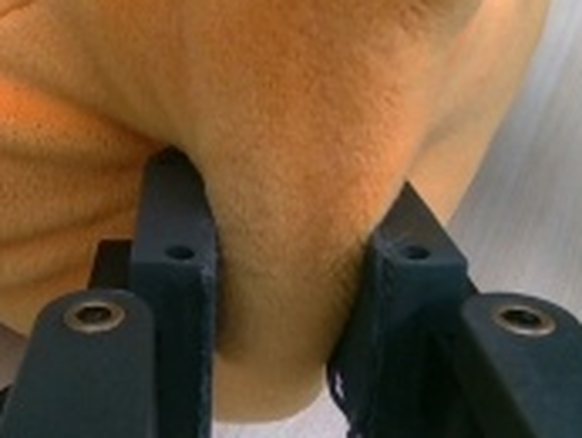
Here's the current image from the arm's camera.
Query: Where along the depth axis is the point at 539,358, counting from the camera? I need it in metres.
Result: 0.069
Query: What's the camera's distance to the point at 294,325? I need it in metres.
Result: 0.091
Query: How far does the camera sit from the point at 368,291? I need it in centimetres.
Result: 8.4
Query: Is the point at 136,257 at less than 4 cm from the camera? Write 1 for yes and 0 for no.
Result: 0
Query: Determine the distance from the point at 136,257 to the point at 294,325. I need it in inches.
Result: 0.9
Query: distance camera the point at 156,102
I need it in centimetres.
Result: 8.7
